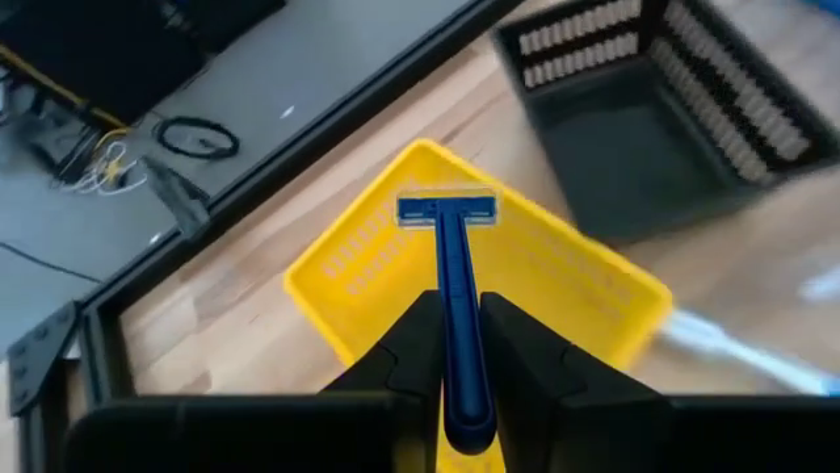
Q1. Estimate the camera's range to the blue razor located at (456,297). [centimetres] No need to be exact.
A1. 10cm.

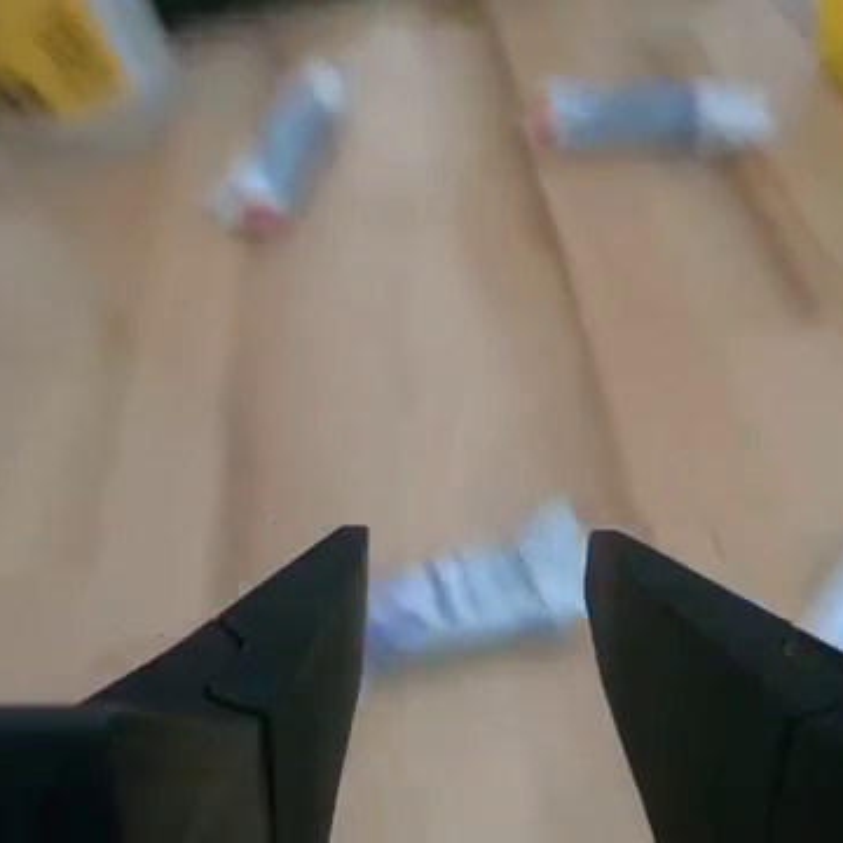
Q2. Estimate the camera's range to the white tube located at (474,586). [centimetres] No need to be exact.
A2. 21cm.

